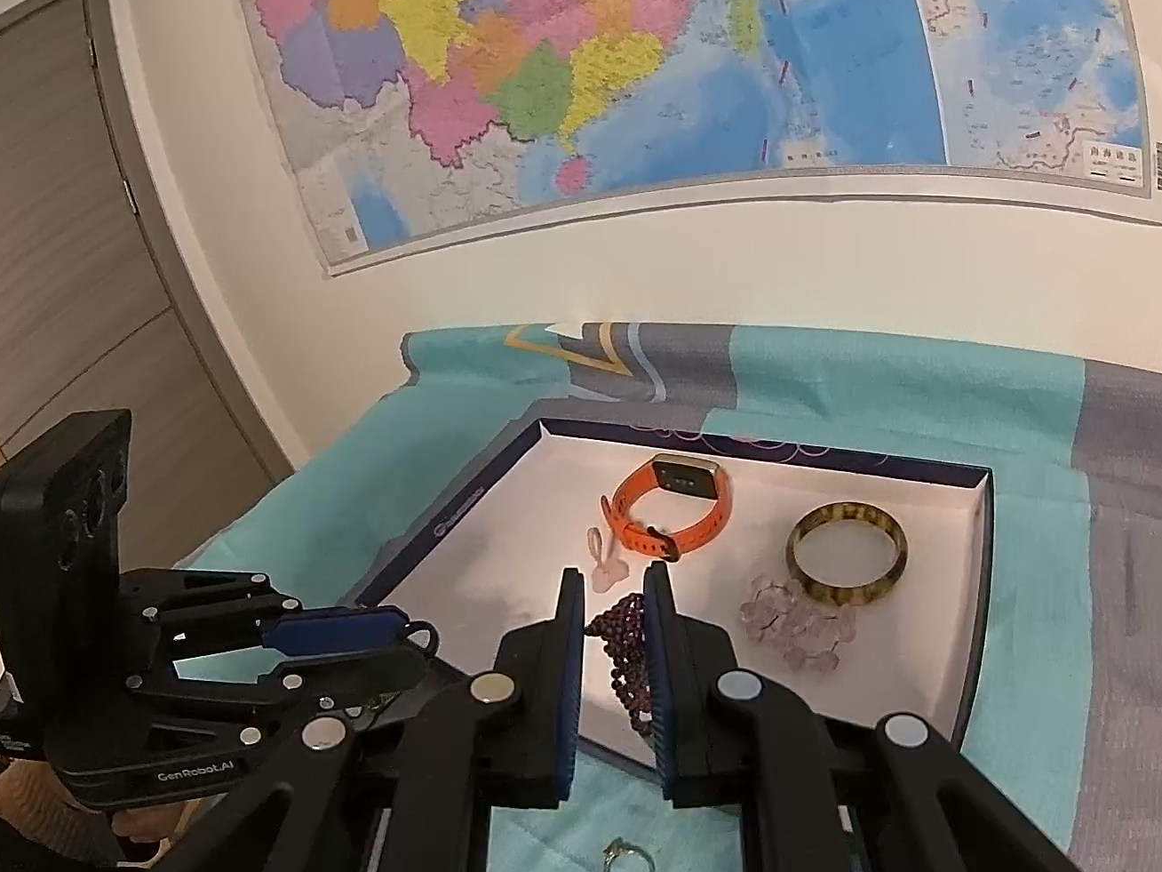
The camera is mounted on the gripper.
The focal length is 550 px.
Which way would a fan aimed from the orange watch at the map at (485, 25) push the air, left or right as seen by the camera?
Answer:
left
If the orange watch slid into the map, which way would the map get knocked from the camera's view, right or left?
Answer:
left
